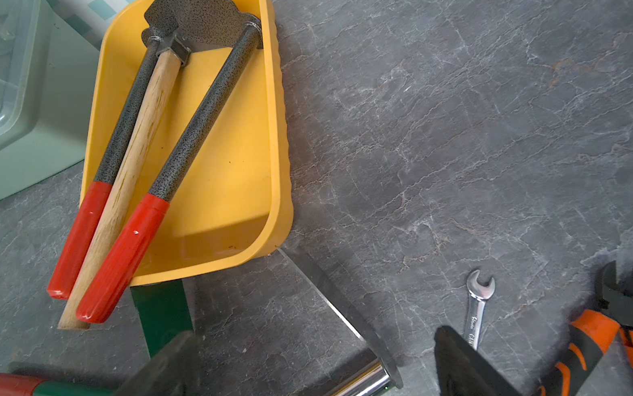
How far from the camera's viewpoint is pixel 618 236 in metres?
0.209

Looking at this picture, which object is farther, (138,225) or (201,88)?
(201,88)

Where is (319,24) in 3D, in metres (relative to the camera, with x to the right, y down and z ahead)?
(0.004, -0.207, 0.351)

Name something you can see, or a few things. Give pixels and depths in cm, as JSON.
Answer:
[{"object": "small spanner", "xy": [477, 297], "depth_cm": 22.4}]

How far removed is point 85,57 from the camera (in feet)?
1.417

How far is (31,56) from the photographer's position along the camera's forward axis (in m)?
0.351

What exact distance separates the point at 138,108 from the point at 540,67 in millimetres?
446

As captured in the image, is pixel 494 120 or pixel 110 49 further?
pixel 110 49

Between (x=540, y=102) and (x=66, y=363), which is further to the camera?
(x=66, y=363)

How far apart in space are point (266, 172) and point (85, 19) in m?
0.465

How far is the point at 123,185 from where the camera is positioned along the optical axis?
0.957 feet

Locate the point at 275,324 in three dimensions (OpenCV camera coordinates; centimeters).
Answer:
(-4.2, 12.0, 27.5)

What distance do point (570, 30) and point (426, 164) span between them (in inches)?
6.75

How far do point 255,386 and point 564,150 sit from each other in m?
0.345

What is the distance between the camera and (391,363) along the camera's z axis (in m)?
0.235

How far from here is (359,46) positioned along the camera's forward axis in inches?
12.76

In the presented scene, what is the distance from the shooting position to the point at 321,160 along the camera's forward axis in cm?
30.4

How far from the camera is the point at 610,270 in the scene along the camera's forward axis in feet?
0.651
